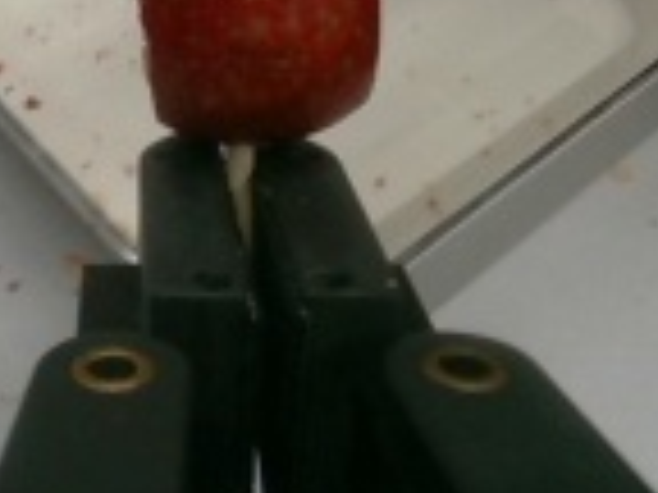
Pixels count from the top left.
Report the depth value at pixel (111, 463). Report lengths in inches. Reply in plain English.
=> Roughly 2.4 inches from the viewpoint.
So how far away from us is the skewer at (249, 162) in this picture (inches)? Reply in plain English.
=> Roughly 3.6 inches from the viewpoint.
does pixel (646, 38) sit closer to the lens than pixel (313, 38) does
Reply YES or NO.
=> NO
